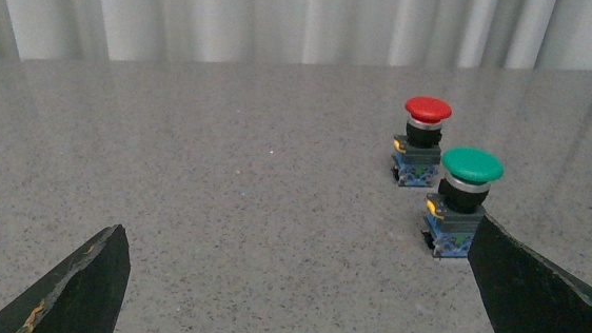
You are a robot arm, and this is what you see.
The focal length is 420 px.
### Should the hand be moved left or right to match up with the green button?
right

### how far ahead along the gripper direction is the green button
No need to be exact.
157 millimetres

